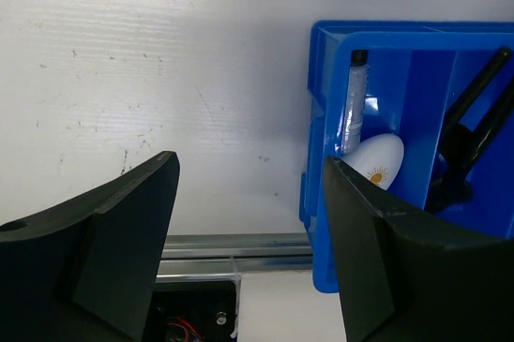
[INFO] gripper lateral delta to the tray at 325,127: right 4.4cm
[INFO] the tray at 325,127 z distance from camera: 23.0cm
